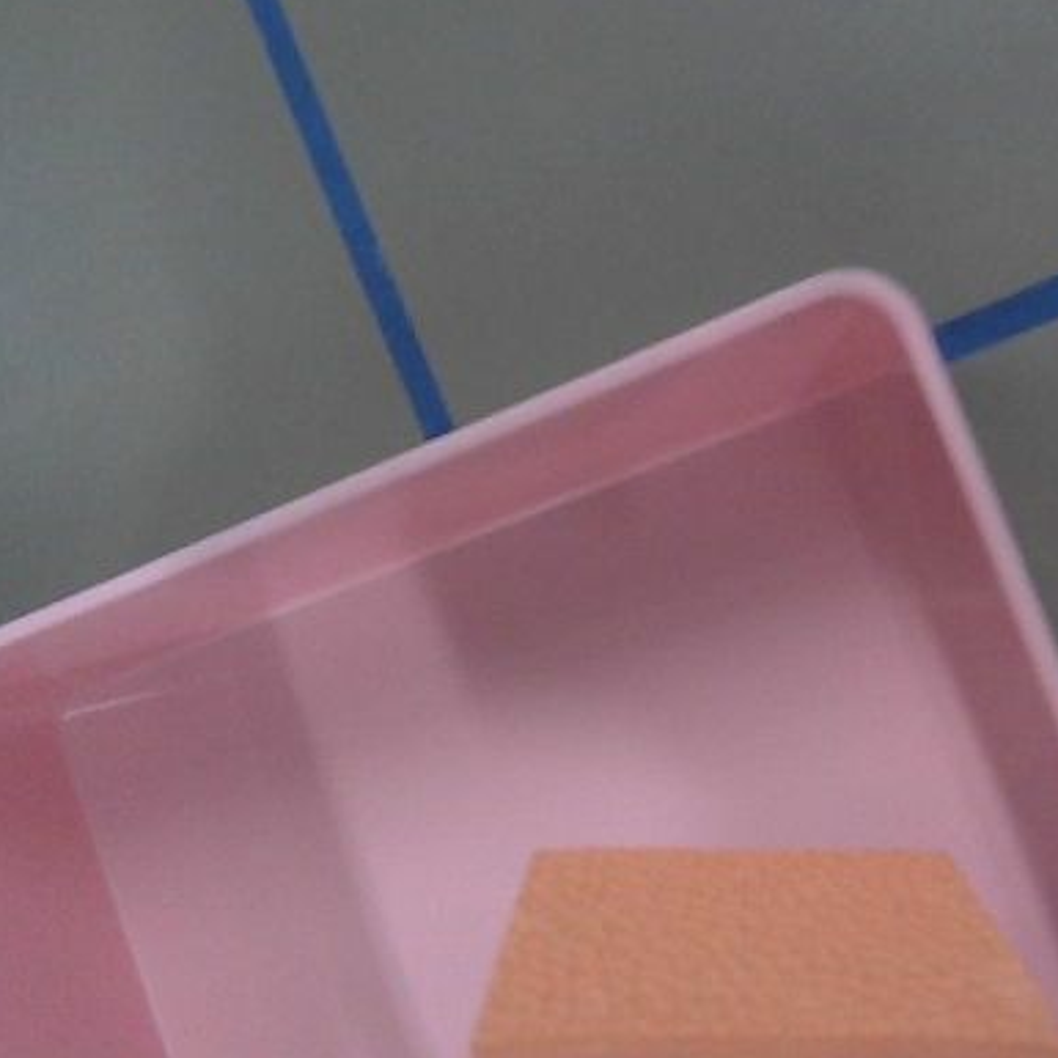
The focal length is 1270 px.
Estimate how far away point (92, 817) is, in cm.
41.9
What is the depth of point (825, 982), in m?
0.113
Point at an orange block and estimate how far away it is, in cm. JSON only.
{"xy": [768, 1029], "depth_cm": 10.7}
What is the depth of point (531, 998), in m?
0.115
